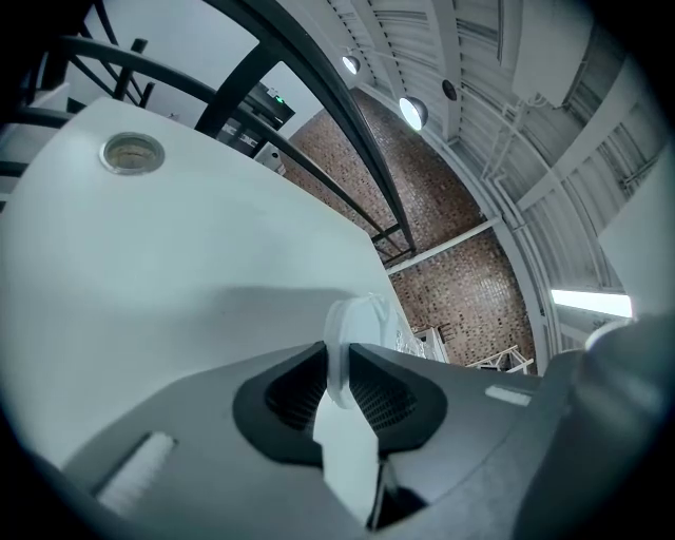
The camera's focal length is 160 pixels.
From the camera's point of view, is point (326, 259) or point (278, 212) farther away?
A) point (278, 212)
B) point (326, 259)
B)
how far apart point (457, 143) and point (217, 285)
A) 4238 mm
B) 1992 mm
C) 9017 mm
A)
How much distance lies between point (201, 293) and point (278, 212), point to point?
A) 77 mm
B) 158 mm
B)
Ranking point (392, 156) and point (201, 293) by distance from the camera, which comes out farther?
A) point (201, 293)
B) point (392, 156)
B)
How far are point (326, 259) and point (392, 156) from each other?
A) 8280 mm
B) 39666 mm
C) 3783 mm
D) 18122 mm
C)
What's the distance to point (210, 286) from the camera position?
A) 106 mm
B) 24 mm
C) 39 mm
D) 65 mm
A)
